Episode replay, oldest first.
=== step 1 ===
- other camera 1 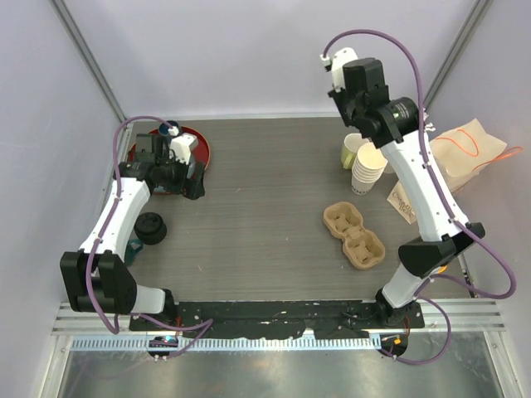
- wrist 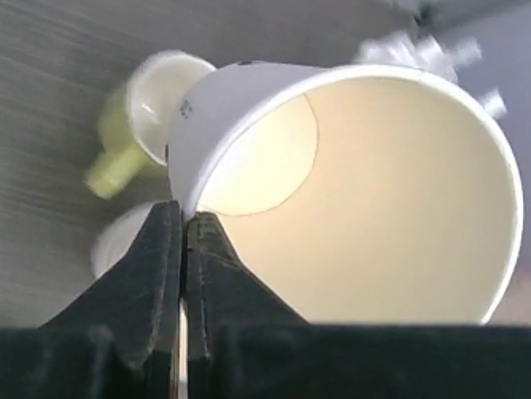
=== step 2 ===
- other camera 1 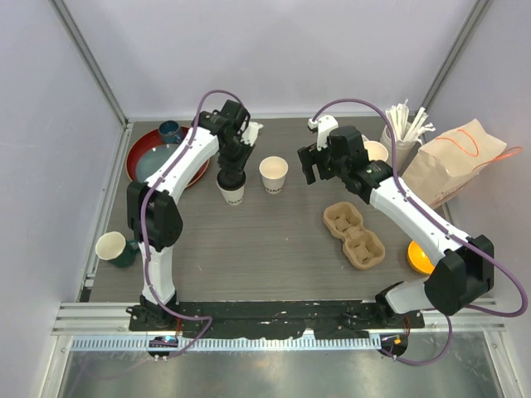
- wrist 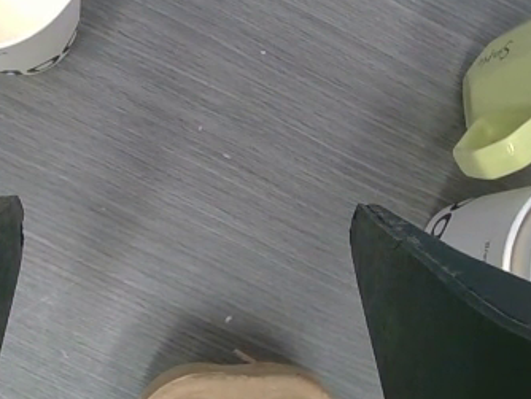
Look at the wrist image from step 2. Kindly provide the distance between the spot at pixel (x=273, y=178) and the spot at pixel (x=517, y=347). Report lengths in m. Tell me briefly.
It's about 0.283m.
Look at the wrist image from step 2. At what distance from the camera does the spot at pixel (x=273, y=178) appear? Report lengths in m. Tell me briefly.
Depth: 0.360m.
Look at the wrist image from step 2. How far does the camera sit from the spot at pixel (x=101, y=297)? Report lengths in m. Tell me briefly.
Around 0.341m.
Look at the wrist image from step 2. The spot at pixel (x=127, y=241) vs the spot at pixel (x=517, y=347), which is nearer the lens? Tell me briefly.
The spot at pixel (x=517, y=347) is closer to the camera.
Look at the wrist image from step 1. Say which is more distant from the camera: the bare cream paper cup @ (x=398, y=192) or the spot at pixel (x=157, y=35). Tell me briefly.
The farther one is the spot at pixel (x=157, y=35).
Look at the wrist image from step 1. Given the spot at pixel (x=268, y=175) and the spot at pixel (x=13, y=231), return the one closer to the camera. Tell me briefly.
The spot at pixel (x=268, y=175), it seems.
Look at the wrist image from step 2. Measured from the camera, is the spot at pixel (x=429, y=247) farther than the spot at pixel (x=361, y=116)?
no
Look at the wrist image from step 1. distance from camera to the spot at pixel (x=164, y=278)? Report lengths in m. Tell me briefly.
I'd estimate 0.094m.
